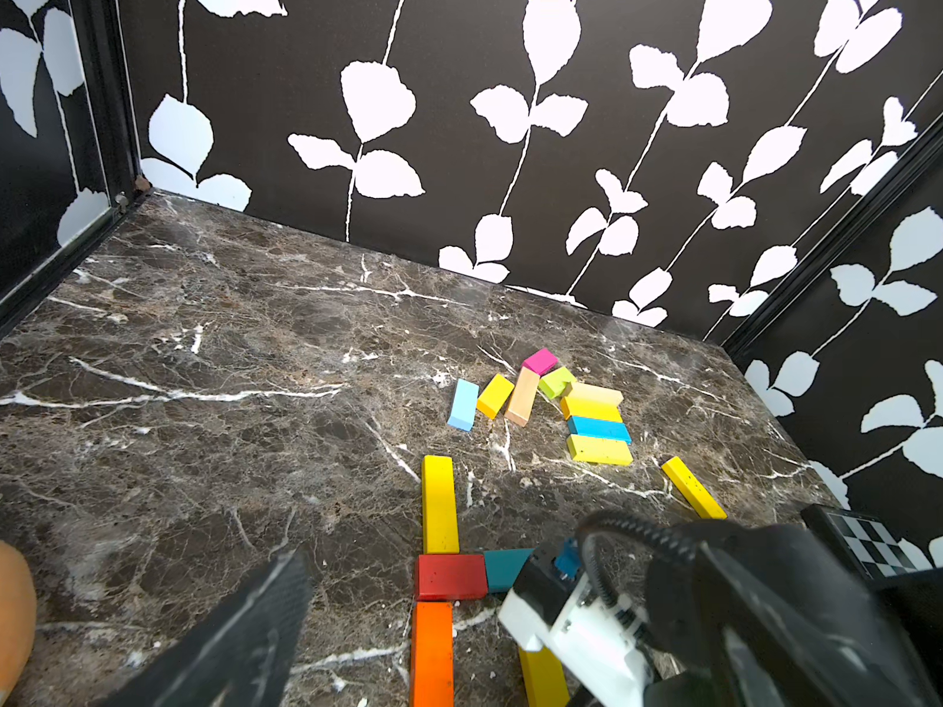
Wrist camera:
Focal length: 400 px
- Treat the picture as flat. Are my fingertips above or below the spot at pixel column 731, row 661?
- above
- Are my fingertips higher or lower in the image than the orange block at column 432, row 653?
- higher
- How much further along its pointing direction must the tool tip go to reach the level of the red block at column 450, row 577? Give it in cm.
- 15 cm
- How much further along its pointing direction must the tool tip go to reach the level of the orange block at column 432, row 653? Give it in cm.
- 10 cm
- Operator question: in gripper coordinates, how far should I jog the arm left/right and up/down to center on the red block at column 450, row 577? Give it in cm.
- 4 cm to the left, then 23 cm down
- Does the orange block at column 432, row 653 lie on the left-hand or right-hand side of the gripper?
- left
